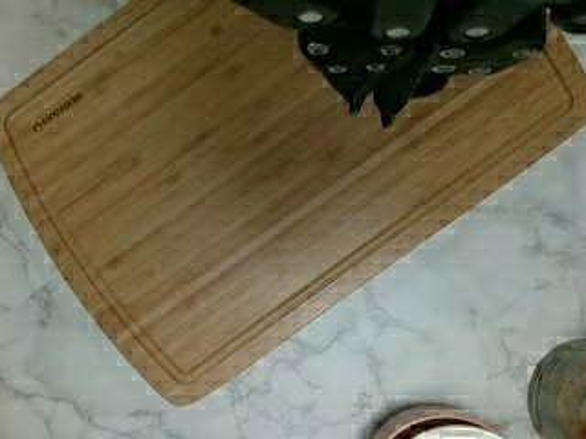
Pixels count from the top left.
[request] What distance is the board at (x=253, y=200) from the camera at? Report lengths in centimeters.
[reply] 44.6
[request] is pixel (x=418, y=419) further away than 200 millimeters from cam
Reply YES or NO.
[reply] YES
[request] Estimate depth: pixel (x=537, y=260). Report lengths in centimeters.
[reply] 45.2
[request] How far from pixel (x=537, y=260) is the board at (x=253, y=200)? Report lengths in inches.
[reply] 8.9
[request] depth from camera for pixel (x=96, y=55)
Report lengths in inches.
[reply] 18.2
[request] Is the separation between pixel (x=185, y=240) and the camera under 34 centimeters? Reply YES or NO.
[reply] NO
